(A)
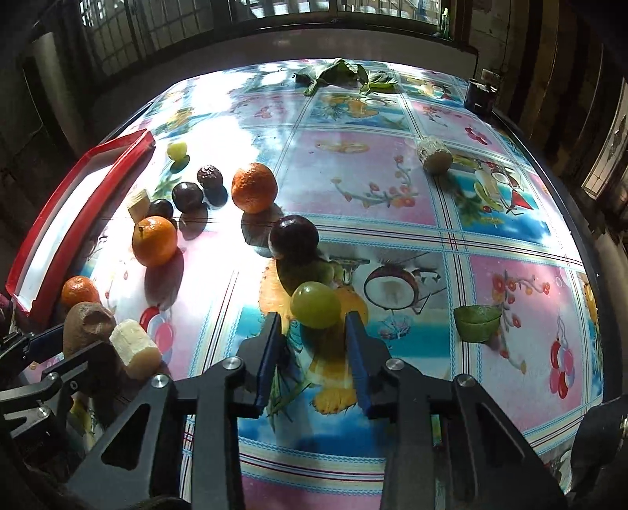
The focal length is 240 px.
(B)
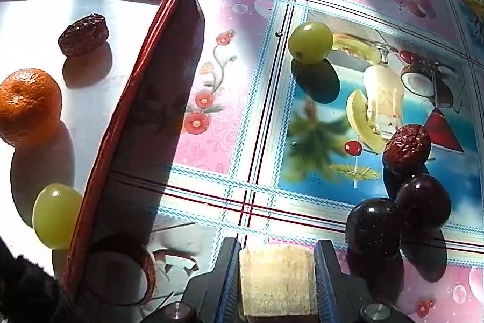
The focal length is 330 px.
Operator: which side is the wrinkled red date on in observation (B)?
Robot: Right.
